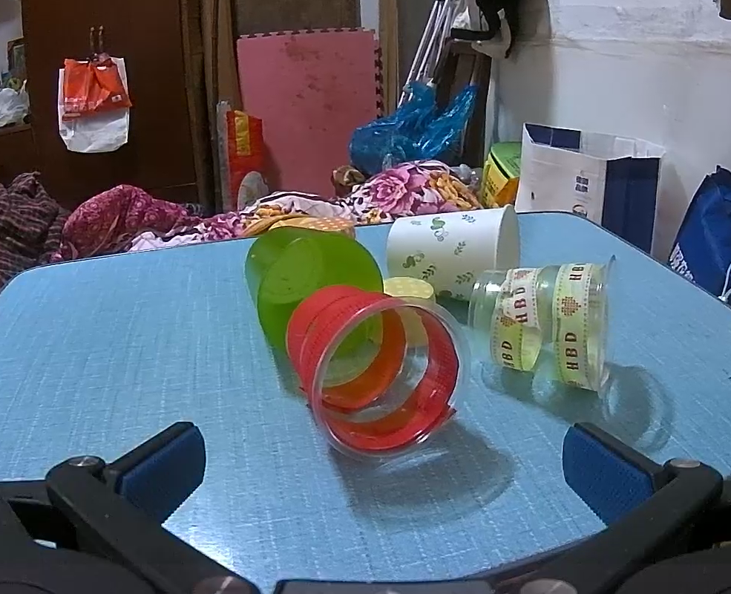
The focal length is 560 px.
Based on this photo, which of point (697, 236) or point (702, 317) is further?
point (697, 236)

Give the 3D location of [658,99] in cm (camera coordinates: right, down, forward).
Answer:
(55.4, -37.8, 90.1)

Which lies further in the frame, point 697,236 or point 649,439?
point 697,236

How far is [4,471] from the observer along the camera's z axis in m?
0.225

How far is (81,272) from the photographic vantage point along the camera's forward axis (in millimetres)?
444

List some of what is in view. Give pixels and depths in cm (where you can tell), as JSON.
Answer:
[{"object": "blue tabletop", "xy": [102, 339], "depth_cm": 34.3}, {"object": "green plastic cup", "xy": [309, 287]}]

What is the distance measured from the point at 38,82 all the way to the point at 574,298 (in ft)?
8.634

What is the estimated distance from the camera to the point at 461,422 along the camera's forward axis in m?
0.267

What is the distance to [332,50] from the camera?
270.1 centimetres

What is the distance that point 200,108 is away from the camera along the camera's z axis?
2.435 m

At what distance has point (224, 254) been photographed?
470 millimetres

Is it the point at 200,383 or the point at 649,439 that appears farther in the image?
the point at 200,383

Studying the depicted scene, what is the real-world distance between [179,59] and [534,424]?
2399 mm

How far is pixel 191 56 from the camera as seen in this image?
2.257 metres

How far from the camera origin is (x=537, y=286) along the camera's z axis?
26.9cm

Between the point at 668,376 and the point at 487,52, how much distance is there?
1.418m

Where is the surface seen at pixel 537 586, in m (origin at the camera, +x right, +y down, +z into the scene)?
(0.021, 0.036, 0.060)

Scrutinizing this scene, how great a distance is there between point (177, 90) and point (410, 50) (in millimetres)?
1178
